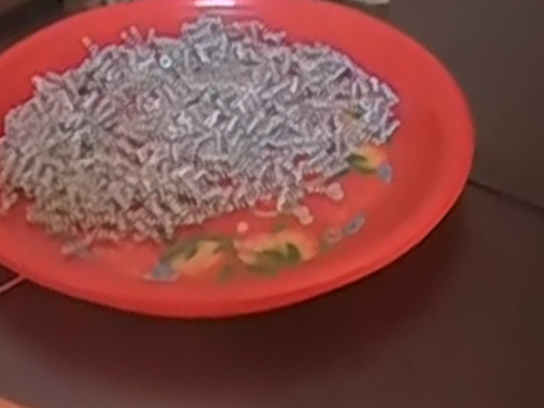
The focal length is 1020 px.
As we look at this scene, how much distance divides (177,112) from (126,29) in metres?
0.08

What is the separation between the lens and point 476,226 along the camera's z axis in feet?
1.56

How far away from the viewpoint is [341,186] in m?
0.48

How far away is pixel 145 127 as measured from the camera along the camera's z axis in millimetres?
507

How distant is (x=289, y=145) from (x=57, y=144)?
0.360 ft

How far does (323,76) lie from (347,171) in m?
0.07

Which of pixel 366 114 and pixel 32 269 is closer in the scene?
pixel 32 269

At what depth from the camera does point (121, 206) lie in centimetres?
46.3

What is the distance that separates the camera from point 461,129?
1.556ft

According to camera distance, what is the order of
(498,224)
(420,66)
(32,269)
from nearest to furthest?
(32,269) < (498,224) < (420,66)

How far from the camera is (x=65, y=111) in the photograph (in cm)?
51.1

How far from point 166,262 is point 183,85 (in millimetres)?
126

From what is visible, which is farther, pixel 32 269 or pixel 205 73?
pixel 205 73

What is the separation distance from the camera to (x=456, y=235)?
48.0 cm

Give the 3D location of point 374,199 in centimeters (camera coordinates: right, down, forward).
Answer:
(4.8, -0.2, 47.4)

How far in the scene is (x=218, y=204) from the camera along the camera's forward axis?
0.47 metres

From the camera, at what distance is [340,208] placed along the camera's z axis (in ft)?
1.54

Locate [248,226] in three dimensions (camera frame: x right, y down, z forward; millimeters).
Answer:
(-10, 10, 459)

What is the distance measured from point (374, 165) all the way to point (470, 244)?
6.0 cm

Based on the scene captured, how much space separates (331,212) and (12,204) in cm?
14.2

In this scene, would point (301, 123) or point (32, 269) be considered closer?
point (32, 269)

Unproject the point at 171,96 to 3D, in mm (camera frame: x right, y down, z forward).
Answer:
(-52, -55, 528)

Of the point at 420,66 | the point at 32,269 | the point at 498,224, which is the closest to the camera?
the point at 32,269
